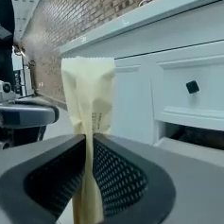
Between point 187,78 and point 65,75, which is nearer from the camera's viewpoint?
point 65,75

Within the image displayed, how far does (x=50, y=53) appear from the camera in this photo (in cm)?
241.3

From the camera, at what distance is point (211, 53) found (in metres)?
0.296

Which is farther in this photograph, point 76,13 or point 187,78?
point 76,13

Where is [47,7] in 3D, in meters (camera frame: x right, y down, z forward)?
(-1.219, -1.938, 2.043)

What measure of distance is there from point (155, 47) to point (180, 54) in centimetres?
8.7

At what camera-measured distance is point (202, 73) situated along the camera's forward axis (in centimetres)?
33.2

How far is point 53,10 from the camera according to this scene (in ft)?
6.127

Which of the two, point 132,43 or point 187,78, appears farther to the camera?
point 132,43

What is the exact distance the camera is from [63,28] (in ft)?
5.726

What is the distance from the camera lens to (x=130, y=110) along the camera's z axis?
22.54 inches

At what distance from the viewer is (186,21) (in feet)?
1.004

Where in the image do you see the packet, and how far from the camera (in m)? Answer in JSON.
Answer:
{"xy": [88, 100], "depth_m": 0.114}

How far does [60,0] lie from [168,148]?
230.2cm

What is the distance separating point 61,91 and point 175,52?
226.4 cm

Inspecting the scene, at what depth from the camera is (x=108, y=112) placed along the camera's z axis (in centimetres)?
12.2

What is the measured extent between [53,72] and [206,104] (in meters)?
2.651

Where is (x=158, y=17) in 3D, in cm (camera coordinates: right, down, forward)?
(14.2, -25.5, 33.9)
